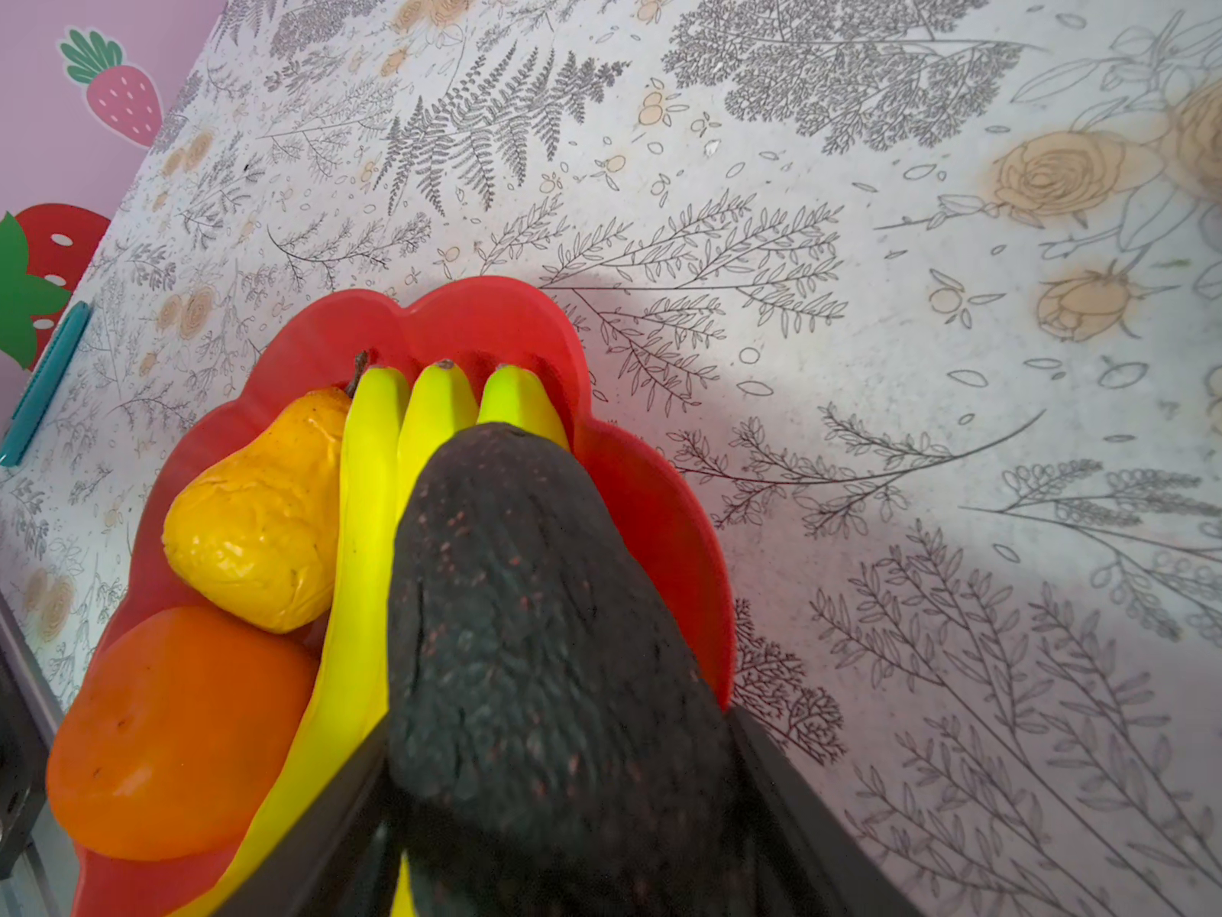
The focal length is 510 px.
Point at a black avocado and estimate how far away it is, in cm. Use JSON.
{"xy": [557, 737], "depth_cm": 6.7}
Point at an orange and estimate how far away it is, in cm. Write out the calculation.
Position in the image: (180, 724)
Edge pixels: (77, 698), (274, 779)
Apparent size = sqrt((274 - 77)^2 + (779 - 698)^2) = 213 px
Physical size: about 7.1 cm
Depth = focal length * physical size / apparent size = 510 * 7.1 / 213 = 17.0 cm
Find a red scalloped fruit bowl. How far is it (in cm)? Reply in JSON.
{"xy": [486, 322], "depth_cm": 16.9}
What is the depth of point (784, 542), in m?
0.151
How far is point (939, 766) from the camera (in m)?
0.123
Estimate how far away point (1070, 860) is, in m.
0.110
